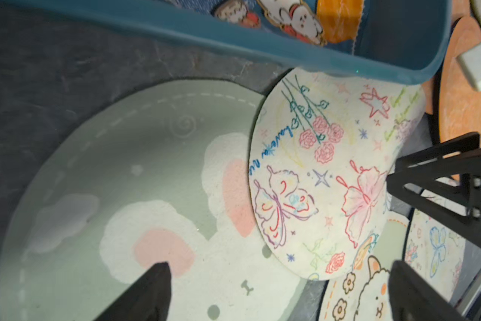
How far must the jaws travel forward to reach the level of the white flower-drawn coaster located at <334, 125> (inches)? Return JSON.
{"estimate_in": 5.1}

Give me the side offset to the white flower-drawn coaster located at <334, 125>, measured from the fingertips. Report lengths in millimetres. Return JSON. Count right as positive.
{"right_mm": 52}

